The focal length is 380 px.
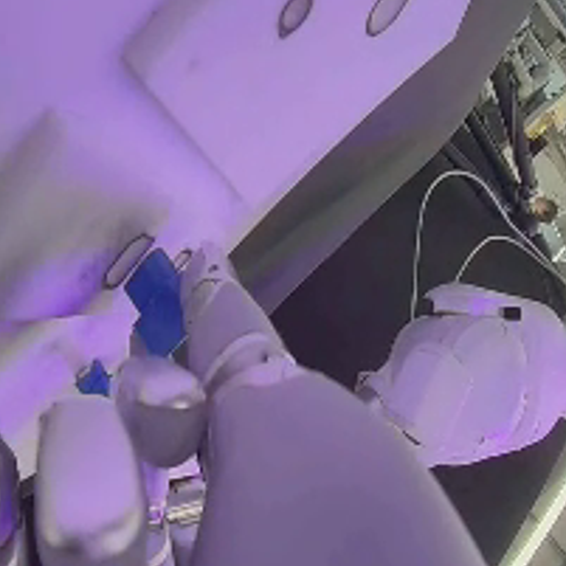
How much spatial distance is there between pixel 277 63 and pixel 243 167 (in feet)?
0.143

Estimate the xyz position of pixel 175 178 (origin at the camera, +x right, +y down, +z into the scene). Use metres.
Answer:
(-0.035, -0.029, 0.127)

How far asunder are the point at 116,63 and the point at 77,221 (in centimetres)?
3.6

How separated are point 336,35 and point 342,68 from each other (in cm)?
2.4

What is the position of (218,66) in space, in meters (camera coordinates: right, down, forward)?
(-0.016, -0.046, 0.096)

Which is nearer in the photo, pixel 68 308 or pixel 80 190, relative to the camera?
pixel 80 190

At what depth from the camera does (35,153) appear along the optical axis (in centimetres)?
7.3

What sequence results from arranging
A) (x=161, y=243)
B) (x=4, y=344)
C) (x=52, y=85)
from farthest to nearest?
(x=161, y=243)
(x=4, y=344)
(x=52, y=85)

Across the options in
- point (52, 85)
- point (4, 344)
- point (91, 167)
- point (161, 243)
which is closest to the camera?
point (52, 85)

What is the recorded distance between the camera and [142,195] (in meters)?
0.116

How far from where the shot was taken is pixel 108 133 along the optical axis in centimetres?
8.9

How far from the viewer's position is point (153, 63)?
80mm

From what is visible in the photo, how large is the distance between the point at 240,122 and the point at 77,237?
59 millimetres

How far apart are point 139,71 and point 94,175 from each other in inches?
1.01

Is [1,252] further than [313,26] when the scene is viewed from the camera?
No

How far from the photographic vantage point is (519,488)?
1.194 meters

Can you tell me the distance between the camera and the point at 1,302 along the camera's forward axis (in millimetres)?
87

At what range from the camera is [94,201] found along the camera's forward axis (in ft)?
0.320

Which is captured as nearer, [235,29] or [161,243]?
[235,29]

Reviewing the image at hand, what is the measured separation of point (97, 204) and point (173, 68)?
37mm

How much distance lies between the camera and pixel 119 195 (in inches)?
4.18

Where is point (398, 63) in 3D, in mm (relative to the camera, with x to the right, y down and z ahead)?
(58, -91, 183)

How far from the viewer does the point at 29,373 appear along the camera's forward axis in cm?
14.0
